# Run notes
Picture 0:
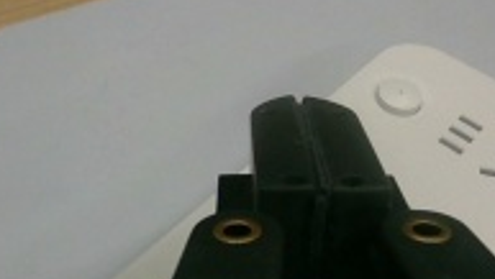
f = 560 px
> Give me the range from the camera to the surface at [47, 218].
7.1 inches
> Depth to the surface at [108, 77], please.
8.8 inches
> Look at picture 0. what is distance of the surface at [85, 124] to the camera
8.2 inches
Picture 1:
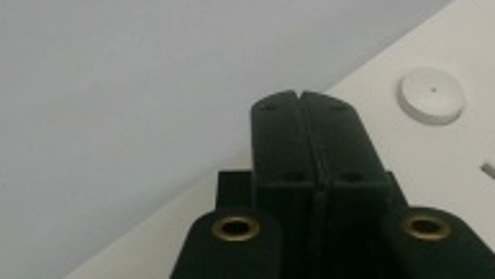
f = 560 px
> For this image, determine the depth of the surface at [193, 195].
3.8 inches
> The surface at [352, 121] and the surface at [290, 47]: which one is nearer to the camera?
the surface at [352, 121]
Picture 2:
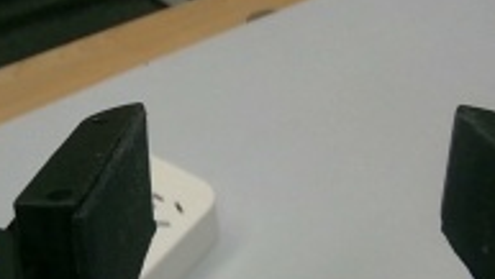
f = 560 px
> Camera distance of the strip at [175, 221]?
11.3 inches
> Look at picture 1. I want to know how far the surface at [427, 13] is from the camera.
7.5 inches
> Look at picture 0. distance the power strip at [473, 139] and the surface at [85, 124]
5.3 inches
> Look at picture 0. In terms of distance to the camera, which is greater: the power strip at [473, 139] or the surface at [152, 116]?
the surface at [152, 116]
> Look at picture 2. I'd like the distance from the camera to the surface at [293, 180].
14.3 inches
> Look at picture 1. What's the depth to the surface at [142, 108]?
6.4 inches
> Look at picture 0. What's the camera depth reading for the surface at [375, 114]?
6.8 inches
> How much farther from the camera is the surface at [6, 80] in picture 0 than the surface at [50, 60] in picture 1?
1.8 inches
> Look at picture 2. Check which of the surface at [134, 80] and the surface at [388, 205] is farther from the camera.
the surface at [134, 80]
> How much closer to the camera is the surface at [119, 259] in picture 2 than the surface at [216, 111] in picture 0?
5.0 inches
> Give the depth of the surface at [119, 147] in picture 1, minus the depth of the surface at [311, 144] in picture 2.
-9.3 inches
